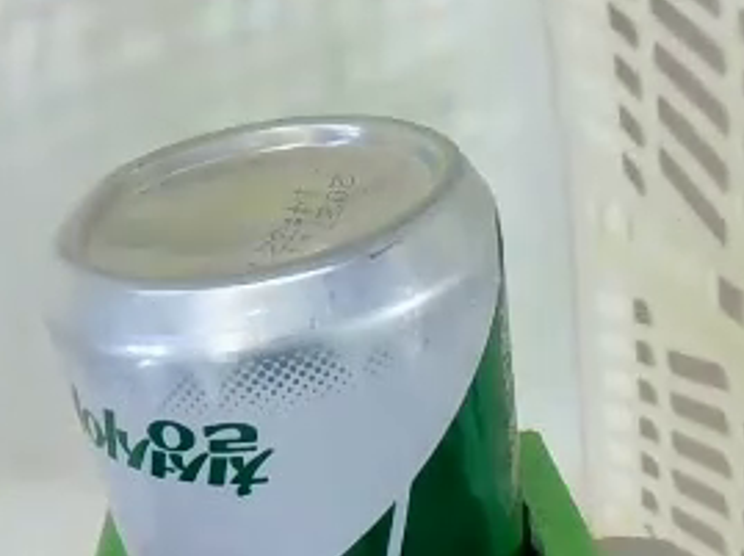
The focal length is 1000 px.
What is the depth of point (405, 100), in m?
0.26
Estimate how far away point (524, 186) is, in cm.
26.6
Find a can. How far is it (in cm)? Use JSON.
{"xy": [277, 327], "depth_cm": 9.3}
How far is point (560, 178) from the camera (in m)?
0.27
